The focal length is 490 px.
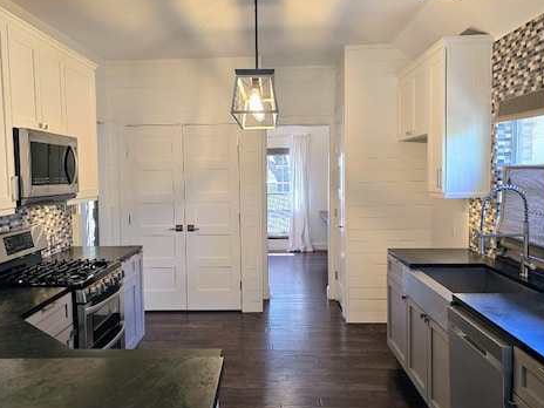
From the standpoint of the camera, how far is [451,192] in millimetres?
3485

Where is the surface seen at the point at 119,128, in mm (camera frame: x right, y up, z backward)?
(-1634, 806, -5087)

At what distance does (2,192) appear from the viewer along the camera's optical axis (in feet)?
7.77

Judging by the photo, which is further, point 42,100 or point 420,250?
point 420,250

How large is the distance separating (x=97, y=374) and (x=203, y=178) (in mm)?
3939

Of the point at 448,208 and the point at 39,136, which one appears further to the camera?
the point at 448,208

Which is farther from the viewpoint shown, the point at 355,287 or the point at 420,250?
the point at 355,287

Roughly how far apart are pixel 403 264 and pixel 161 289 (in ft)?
9.37

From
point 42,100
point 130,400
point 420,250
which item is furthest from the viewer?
point 420,250

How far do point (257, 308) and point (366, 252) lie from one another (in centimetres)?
132

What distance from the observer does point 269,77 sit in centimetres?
291

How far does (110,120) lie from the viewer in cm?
509

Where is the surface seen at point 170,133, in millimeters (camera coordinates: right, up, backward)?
(-1084, 755, -5123)

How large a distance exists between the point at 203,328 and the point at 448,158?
107 inches

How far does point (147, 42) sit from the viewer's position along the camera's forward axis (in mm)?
4343

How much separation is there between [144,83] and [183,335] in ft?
8.64

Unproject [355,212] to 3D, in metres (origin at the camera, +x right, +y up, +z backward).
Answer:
(0.81, -0.09, -4.79)

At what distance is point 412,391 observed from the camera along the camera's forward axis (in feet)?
11.0

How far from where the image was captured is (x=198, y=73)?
199 inches

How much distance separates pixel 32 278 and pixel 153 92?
2.89 m

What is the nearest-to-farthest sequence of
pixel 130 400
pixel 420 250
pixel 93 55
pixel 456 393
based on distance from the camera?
pixel 130 400 < pixel 456 393 < pixel 420 250 < pixel 93 55

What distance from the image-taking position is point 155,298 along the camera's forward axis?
5.21 metres

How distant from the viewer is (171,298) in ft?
17.1
